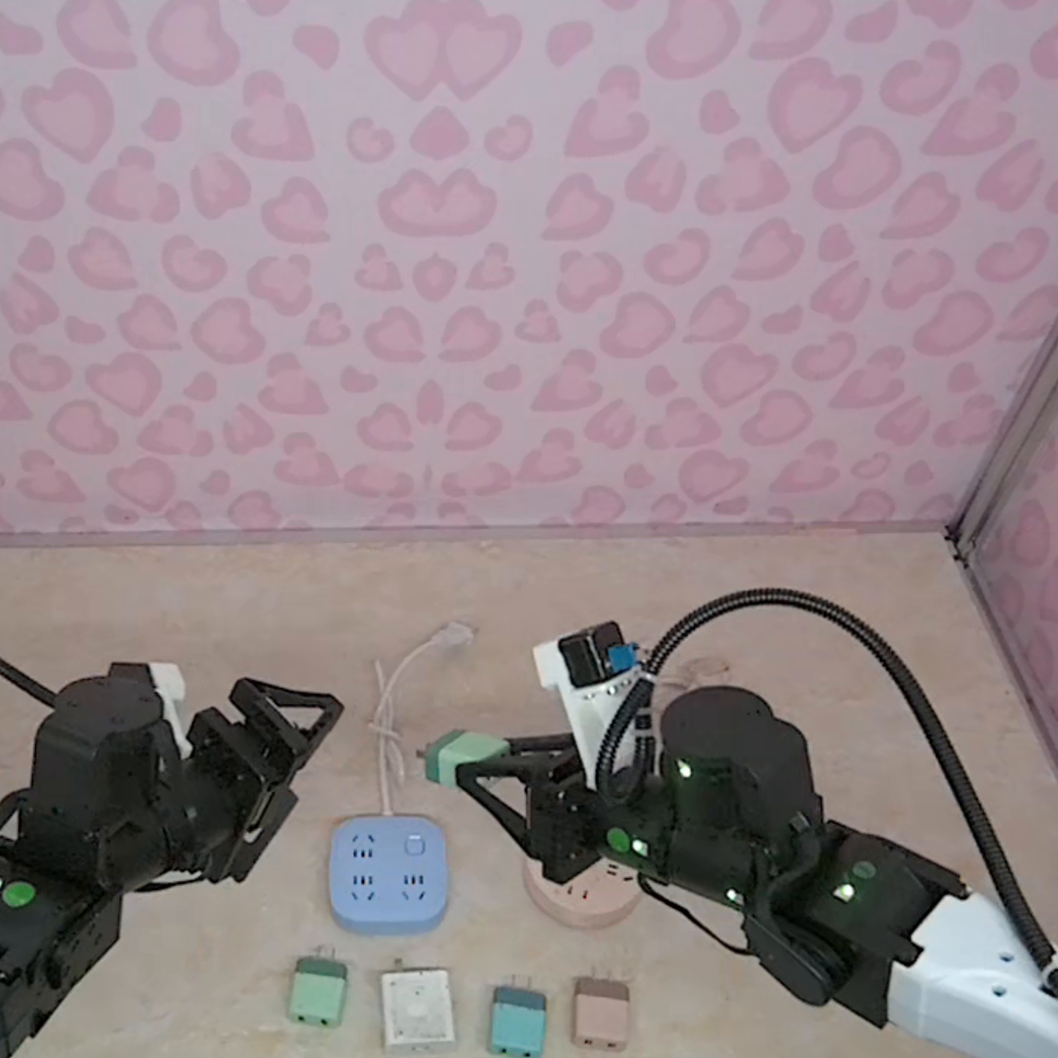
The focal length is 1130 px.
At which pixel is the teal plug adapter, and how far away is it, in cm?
(517, 1025), 87.2 cm
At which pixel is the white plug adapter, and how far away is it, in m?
(420, 1011), 0.871 m
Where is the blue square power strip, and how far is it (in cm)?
(392, 875), 93.9 cm
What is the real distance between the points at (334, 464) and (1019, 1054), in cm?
85.5
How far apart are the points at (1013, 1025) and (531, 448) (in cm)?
78.6
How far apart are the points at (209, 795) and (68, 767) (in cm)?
12.5
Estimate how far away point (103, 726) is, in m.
0.577
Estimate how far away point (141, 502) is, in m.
1.238
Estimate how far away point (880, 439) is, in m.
1.184
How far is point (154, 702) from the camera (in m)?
0.605
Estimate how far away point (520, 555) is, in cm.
121.6
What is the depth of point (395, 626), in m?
1.150
